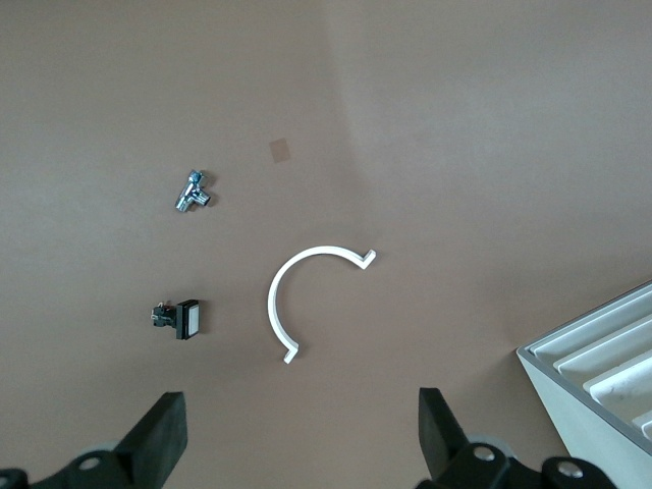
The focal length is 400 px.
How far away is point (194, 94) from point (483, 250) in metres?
0.46

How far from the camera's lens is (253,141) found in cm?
54.3

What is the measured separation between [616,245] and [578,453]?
0.29 m

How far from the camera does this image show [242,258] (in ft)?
1.84

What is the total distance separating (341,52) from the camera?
0.53 m

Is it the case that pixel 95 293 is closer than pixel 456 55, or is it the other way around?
pixel 456 55

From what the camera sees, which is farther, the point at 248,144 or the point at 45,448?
the point at 45,448

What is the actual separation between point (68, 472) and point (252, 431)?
53.5cm

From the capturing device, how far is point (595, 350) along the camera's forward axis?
0.48 m

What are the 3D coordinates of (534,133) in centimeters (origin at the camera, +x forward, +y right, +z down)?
(54.1, 28.3, -15.9)

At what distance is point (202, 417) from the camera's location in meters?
0.58

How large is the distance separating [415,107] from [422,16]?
4.69 inches

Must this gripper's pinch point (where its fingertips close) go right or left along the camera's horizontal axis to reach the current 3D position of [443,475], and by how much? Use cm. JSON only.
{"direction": "right", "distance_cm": 3.8}

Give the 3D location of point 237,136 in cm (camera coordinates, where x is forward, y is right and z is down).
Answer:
(54.3, -12.6, -15.6)

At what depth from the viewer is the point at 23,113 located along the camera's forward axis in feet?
1.77

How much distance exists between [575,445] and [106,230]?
711 mm

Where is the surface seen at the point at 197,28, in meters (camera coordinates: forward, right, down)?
(0.528, -0.178, -0.298)

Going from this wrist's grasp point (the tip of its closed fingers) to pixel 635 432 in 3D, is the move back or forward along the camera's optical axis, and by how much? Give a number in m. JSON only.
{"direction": "forward", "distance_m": 0.189}

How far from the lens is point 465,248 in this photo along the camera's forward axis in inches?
21.97

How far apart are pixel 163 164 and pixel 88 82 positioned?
150 mm

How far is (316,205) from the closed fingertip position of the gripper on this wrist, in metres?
0.41

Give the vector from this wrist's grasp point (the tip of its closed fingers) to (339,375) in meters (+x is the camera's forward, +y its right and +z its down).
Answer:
(0.414, 0.026, 0.123)

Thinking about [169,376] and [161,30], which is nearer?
[161,30]

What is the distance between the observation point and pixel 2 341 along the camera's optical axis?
1.886 feet

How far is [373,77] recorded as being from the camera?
53.4cm
